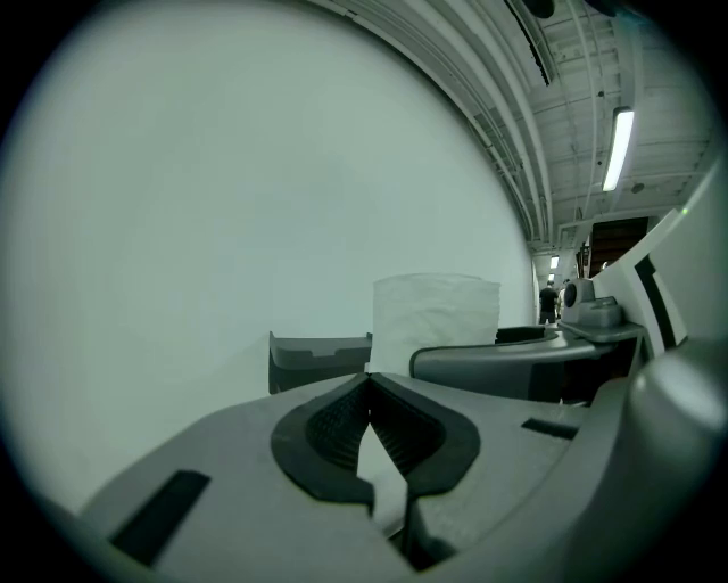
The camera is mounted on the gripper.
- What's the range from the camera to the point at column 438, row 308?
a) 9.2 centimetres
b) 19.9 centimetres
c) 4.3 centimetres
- a)
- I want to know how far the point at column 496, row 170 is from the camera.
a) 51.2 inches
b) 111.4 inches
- a)
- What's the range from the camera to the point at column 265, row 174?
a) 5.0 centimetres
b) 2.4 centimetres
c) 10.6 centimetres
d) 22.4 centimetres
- d)
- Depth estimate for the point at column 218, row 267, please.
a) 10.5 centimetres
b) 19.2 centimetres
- b)
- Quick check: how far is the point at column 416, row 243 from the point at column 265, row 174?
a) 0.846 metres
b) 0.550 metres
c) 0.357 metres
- c)
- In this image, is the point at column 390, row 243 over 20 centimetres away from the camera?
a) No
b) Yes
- b)
